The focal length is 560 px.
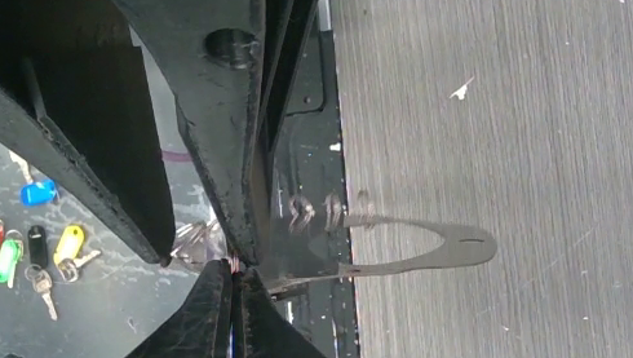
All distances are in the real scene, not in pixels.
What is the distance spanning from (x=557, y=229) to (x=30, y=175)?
50.2cm

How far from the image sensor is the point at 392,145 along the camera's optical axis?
0.484 metres

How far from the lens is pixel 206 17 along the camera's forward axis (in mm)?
75

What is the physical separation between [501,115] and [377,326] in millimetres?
198

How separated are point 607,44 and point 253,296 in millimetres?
428

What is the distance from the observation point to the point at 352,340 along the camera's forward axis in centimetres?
48.3

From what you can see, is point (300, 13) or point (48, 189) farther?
point (48, 189)

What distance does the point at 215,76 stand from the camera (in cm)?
9.1

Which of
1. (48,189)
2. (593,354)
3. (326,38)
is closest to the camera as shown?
(593,354)

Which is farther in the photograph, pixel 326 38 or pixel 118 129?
pixel 326 38

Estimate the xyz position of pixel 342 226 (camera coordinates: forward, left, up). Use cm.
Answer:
(49.0, -2.2, -4.2)

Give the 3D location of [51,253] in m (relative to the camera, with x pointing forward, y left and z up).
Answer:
(0.553, 0.278, -0.078)

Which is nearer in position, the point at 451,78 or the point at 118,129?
the point at 118,129

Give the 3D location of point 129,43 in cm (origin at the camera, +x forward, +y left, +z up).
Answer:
(13.6, 4.7, 3.4)

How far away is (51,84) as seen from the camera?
0.100m

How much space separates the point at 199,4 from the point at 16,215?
0.588m

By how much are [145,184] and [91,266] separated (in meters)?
0.455

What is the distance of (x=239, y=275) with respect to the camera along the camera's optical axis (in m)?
0.126

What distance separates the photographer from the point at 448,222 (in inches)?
18.54

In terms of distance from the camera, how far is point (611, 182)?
1.465 feet

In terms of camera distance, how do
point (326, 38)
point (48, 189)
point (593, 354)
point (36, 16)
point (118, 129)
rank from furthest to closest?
point (48, 189), point (326, 38), point (593, 354), point (118, 129), point (36, 16)

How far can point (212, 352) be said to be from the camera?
8.2 centimetres

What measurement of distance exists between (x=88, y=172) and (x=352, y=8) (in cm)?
41.8
